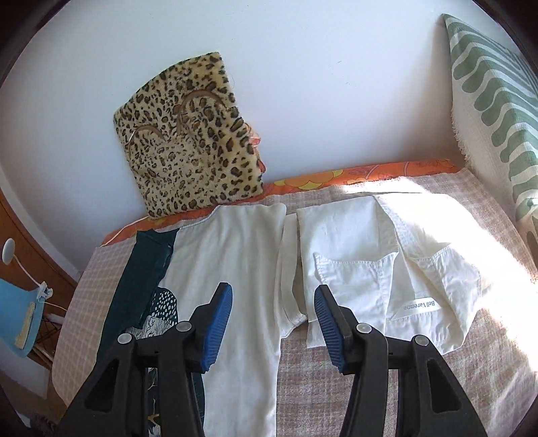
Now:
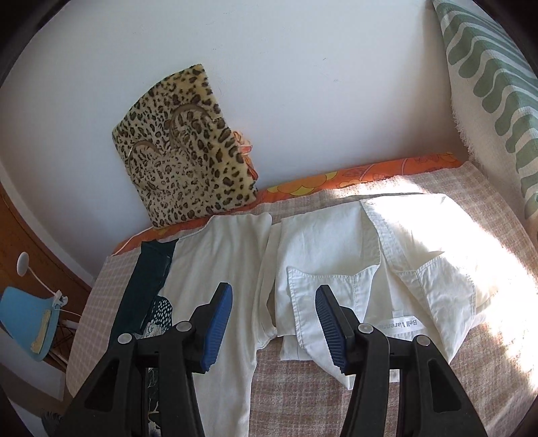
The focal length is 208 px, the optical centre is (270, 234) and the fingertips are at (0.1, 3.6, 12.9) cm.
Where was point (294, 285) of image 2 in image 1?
[322, 270]
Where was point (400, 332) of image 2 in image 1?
[421, 311]
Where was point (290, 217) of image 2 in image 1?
[306, 208]
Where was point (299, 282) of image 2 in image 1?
[326, 268]
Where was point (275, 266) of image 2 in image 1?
[299, 253]
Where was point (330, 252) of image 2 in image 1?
[351, 240]
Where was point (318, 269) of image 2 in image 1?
[342, 256]
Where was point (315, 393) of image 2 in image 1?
[344, 378]
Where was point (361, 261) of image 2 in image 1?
[379, 249]
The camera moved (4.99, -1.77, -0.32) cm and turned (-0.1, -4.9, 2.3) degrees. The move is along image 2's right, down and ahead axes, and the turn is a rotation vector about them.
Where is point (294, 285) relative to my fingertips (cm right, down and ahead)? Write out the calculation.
Same point in image 1: (322, 270)
Lens distortion: small
Without the rotation = (322, 270) rotated by (0.1, 4.9, -2.3) degrees = (343, 268)
Parallax in x = 343 - 294 = 49 px
Pixels from centre = 343 - 270 = 73 px
Depth = (focal length * move right - pixels from centre * move ahead) / parallax = (208 * 4.99 - 73 * (-0.32)) / 49 = (1037.92 - (-23.36)) / 49 = 1061.28 / 49 = 21.7 cm
Right of the camera = (x - centre x) * depth / focal length = (294 - 270) * 21.7 / 208 = 2.5 cm
Down from the camera = (y - centre y) * depth / focal length = (285 - 234) * 21.7 / 208 = 5.3 cm
From the fingertips = (right, down, depth) - fingertips = (2.5, 5.3, 21.7) - (0.1, 3.6, 12.9) = (2.4, 1.7, 8.8) cm
Is that point where the fingertips would close? no
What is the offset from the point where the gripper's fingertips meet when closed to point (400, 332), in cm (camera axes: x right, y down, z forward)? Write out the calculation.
Same point in image 1: (421, 311)
Lens distortion: too large to triangulate
Estimated depth ≈ 14.6 cm
Right of the camera ≈ 11.7 cm
Down from the camera ≈ 8.9 cm
From the fingertips = (right, down, depth) - fingertips = (11.7, 8.9, 14.6) - (0.1, 3.6, 12.9) = (11.6, 5.3, 1.7) cm
Is that point where the fingertips would close? no
